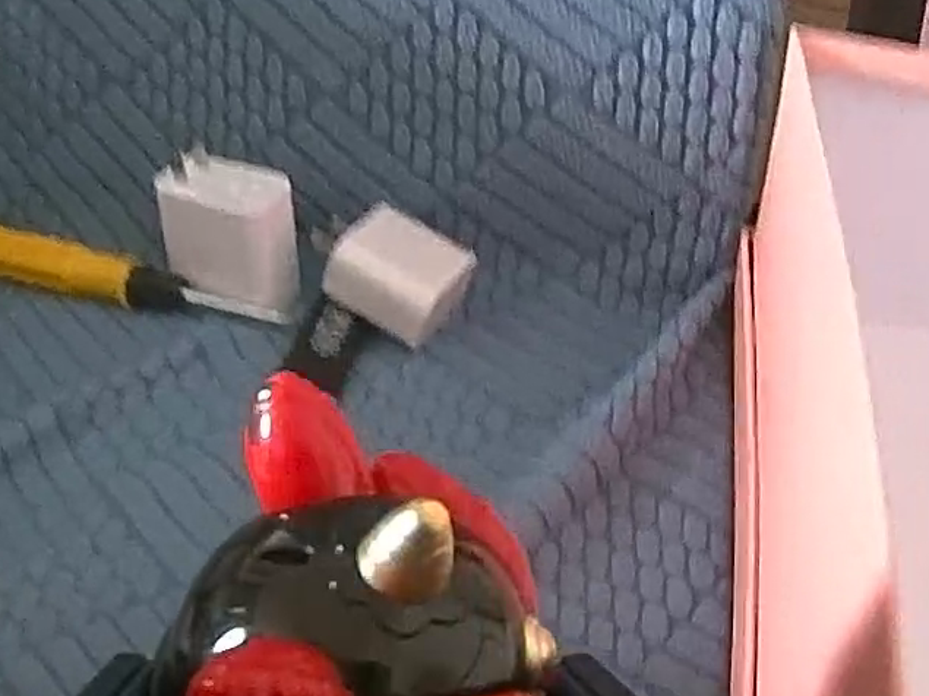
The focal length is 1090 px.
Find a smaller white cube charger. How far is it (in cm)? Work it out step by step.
Position in the image: (405, 275)
Endpoints: (339, 240), (453, 308)
Size in the image = sqrt((453 - 339)^2 + (308 - 240)^2) = 133 px
True size: about 5.0 cm
Depth = focal length * true size / size in the image = 1090 * 5.0 / 133 = 41.0 cm
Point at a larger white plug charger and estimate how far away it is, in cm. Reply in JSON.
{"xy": [226, 234], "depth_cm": 41.1}
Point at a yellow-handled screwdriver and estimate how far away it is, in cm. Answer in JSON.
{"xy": [47, 263], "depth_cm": 44.3}
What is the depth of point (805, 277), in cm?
28.4
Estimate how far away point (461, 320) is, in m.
0.426
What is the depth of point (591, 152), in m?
0.402
